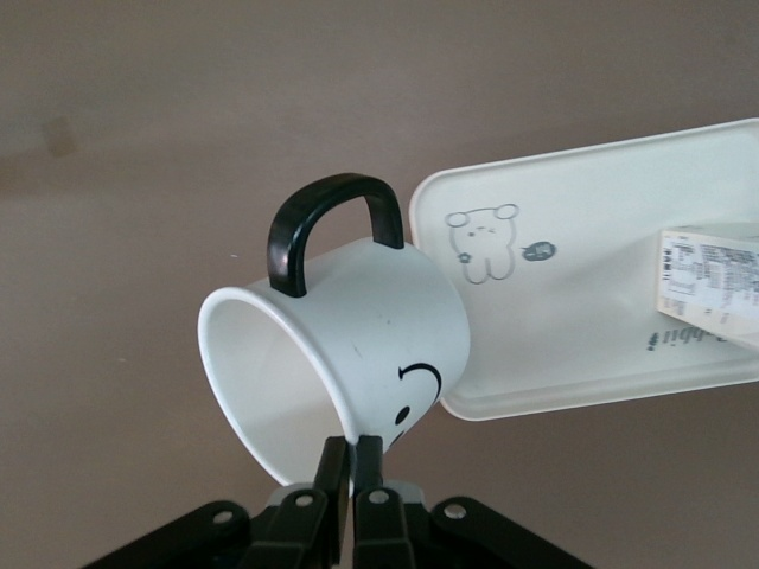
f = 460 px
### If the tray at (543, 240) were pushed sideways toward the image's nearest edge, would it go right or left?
Right

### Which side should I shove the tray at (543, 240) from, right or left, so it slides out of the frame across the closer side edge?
Left

